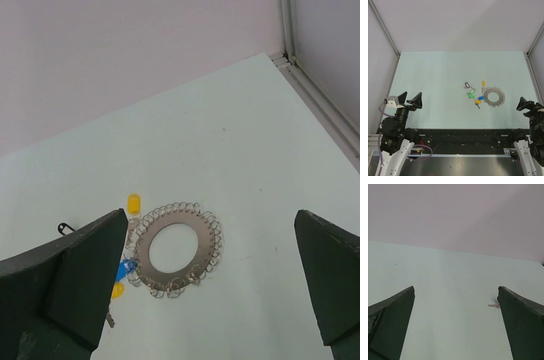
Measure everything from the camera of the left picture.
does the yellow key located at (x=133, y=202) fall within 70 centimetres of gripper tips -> yes
